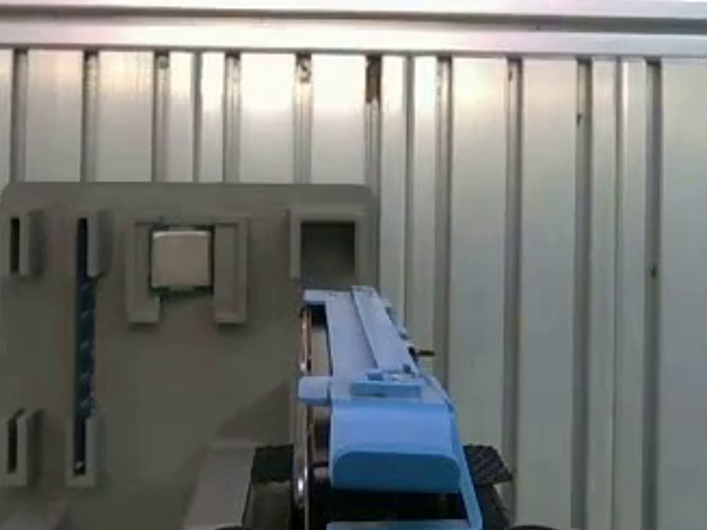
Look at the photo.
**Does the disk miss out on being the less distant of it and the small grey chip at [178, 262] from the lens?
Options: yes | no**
no

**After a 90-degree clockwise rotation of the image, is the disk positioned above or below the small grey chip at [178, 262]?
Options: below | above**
below

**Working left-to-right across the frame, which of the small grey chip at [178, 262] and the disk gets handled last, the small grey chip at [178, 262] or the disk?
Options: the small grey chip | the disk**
the disk

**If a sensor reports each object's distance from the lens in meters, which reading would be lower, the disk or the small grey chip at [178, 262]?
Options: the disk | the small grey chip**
the disk

